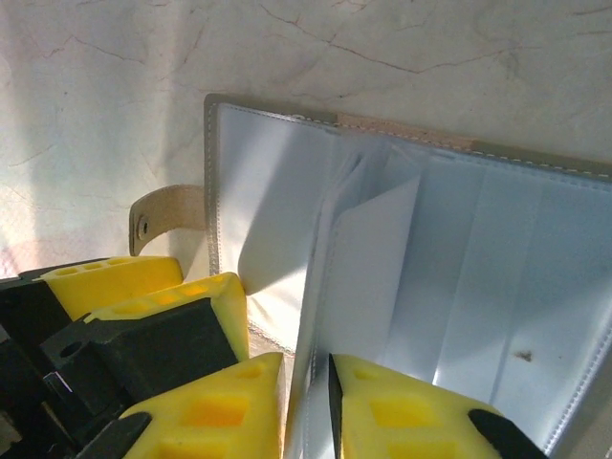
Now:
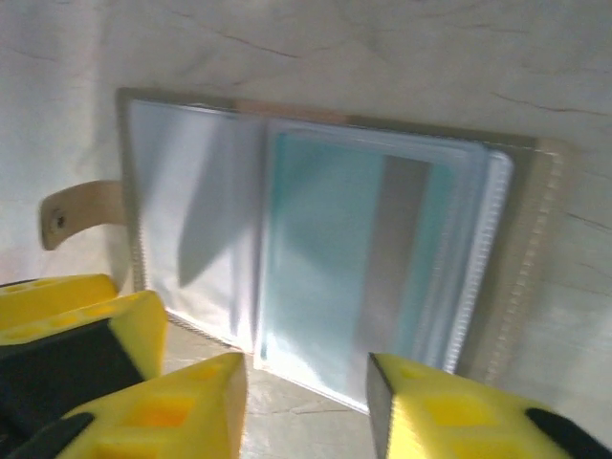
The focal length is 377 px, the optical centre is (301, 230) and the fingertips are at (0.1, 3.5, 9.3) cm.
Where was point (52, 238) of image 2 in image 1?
[138, 243]
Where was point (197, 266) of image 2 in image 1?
[275, 274]
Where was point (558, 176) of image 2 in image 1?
out of view
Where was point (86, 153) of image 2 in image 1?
[166, 156]
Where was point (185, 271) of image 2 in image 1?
[262, 277]
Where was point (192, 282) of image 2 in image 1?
[265, 288]
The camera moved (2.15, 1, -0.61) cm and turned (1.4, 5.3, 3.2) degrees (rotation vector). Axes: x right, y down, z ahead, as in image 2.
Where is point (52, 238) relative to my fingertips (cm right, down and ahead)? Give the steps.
Same point in image 1: (138, 243)
Lens distortion: small
With the camera's turn undone = (138, 243) rotated by (-1.4, -5.3, -3.2) degrees = (96, 264)
Shift in x = 96 - 52 = 44 px
Pixels from centre = 96 - 301 = -205 px
Depth = (focal length * move right - pixels from centre * move ahead) / shift = (377 * 2.15 - (-205) * (-0.61)) / 44 = (810.55 - 125.05) / 44 = 685.5 / 44 = 15.6 cm
Right of the camera = (x - centre x) * depth / focal length = (52 - 301) * 15.6 / 377 = -10.3 cm
Down from the camera = (y - centre y) * depth / focal length = (238 - 230) * 15.6 / 377 = 0.3 cm
Offset = (right, down, depth) - fingertips = (-10.3, 0.3, 15.6) - (0.1, 3.5, 9.3) = (-10.4, -3.2, 6.3) cm
Would closing now pinch that exact spot? no
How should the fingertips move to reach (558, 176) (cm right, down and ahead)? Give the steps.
Same point in image 1: out of view, so can't triangulate
Depth by eye ≈ 9.4 cm
Right of the camera = (x - centre x) * depth / focal length = (558 - 301) * 9.4 / 377 = 6.4 cm
Down from the camera = (y - centre y) * depth / focal length = (176 - 230) * 9.4 / 377 = -1.3 cm
Offset = (right, down, depth) - fingertips = (6.4, -1.3, 9.4) - (0.1, 3.5, 9.3) = (6.3, -4.8, 0.1) cm
Would closing now pinch that exact spot? no
